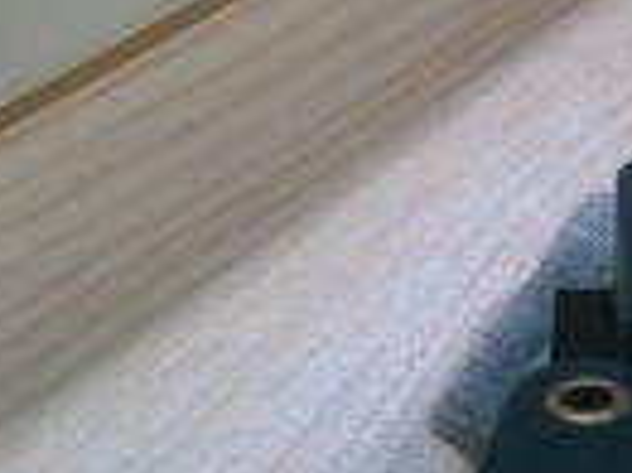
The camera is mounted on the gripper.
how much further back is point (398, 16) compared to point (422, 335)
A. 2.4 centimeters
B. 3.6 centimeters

B.

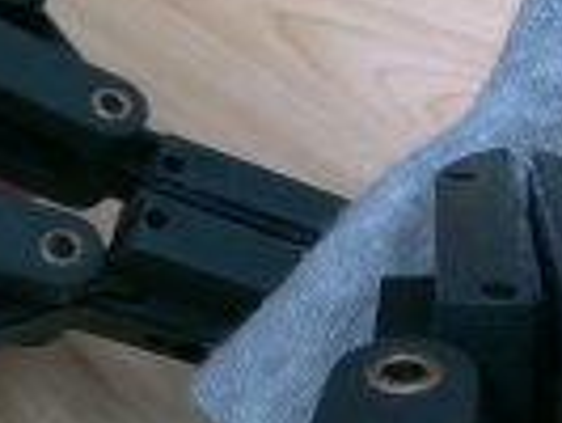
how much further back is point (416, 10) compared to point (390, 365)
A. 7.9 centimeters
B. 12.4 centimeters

B.

